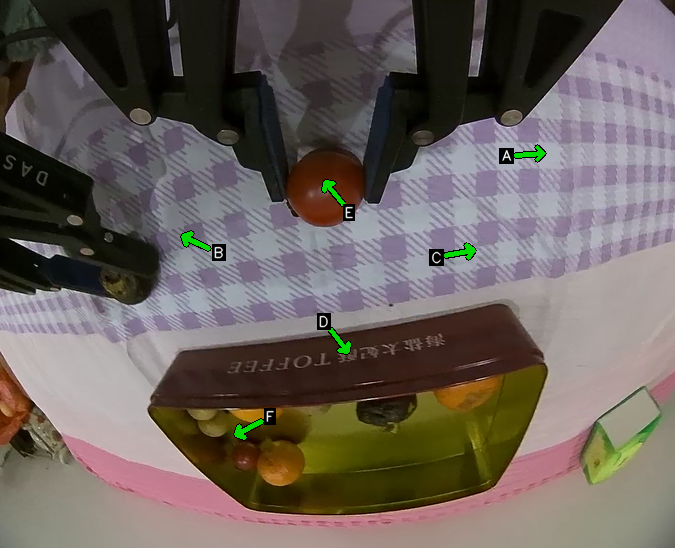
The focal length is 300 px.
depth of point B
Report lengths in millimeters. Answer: Approx. 146mm.
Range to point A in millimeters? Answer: Approx. 117mm.
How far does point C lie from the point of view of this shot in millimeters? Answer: Approx. 144mm.
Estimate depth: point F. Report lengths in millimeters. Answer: Approx. 225mm.
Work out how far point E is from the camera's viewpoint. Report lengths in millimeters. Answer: Approx. 106mm.
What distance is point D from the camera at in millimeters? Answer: Approx. 154mm.
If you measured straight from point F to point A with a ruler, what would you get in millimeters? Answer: Approx. 303mm.
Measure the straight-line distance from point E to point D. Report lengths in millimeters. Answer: Approx. 90mm.
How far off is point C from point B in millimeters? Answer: Approx. 155mm.
